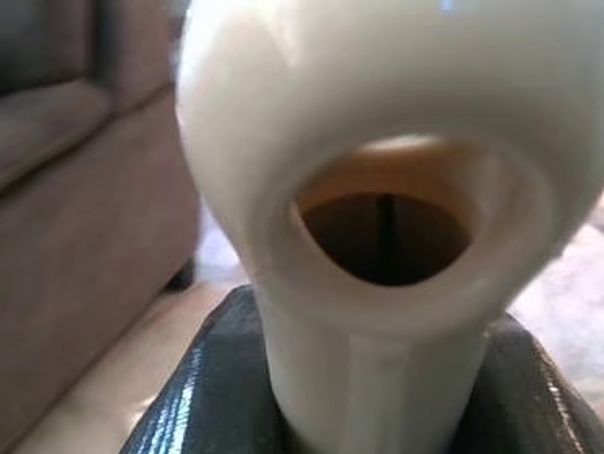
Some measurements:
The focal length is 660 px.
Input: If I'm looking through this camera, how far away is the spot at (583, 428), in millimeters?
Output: 62 millimeters
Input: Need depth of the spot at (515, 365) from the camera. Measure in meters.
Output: 0.068 meters
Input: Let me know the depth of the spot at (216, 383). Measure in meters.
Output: 0.067 meters
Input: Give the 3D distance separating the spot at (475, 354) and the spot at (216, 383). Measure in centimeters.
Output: 2.6 centimeters
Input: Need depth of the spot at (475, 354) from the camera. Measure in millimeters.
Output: 62 millimeters
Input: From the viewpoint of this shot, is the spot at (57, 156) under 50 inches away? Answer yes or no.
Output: yes
